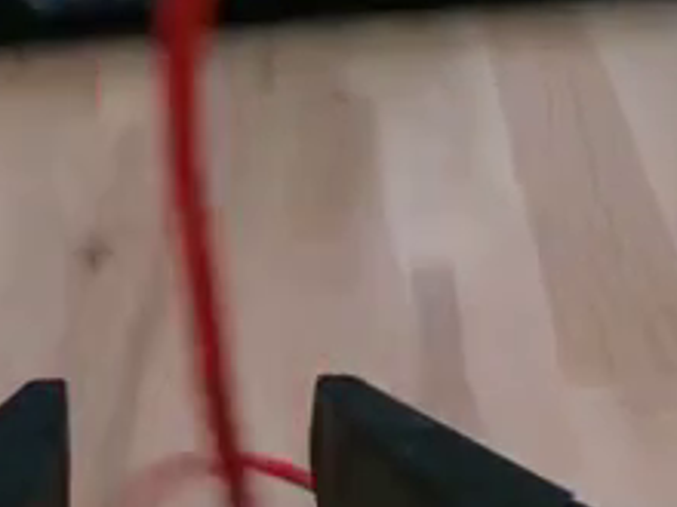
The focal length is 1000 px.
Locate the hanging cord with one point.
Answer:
(195, 238)

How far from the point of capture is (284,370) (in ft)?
1.117

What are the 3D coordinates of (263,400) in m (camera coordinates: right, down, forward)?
(-0.026, 0.048, 0.331)

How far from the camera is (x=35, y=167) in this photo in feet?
1.388

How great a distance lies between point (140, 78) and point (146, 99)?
0.74 inches

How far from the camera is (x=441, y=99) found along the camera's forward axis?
447 millimetres

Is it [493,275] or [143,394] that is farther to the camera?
[493,275]

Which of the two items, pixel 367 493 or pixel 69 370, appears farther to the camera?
pixel 69 370

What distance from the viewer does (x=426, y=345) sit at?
0.348m

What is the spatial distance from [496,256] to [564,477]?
0.304 feet

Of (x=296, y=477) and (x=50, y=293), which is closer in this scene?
(x=296, y=477)

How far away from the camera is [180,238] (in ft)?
1.258

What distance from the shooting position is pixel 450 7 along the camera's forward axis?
1.627 ft

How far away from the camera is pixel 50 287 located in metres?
0.369

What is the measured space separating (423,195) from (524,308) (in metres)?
0.066

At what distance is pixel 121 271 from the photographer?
0.375 meters

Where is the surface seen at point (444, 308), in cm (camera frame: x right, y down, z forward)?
(3.4, 1.9, 36.0)
